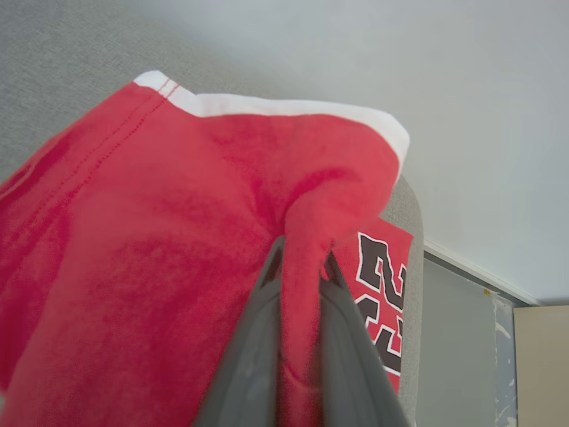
1. How far is the spot at pixel (475,181) from me, looking through this camera, in centimeters?
44.5 cm
2. What's the camera's distance to the spot at pixel (378,22), in centimeters?
31.6 cm
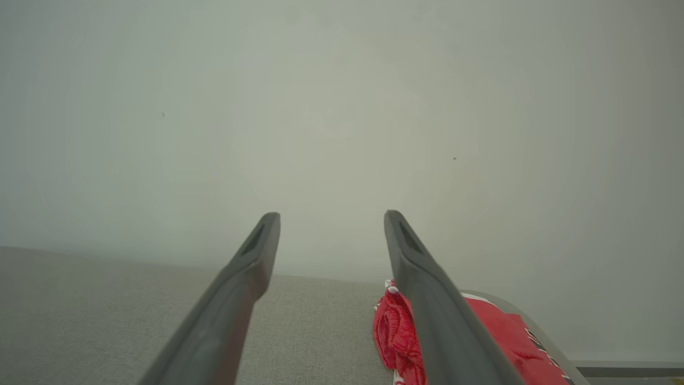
3. How far is the spot at pixel (498,123) from me, looking through this camera, in centimeters?
51.3 cm
4. What's the camera's distance to the spot at pixel (280,293), in centimeters?
39.3 cm
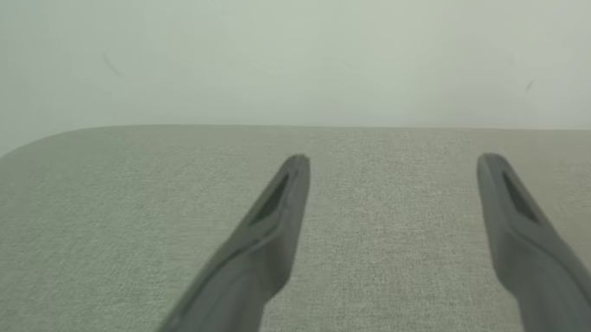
5. How far is the spot at pixel (570,86) from me, looking through this camera, in centimeters?
55.6 cm
6. What's the camera's distance to the spot at pixel (48,301), in centimeters?
27.3 cm
